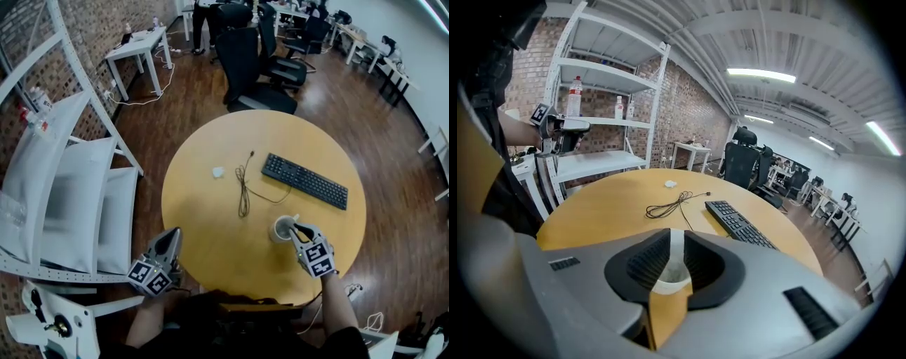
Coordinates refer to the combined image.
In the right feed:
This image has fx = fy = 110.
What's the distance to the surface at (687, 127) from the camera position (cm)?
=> around 240.6 cm
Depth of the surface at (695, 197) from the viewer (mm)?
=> around 435 mm
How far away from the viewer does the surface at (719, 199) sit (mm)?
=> around 452 mm
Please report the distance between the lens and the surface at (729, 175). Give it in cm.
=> around 108.7 cm
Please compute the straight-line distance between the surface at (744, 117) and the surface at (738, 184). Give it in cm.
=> around 442.6 cm
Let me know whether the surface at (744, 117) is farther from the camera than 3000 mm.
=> yes
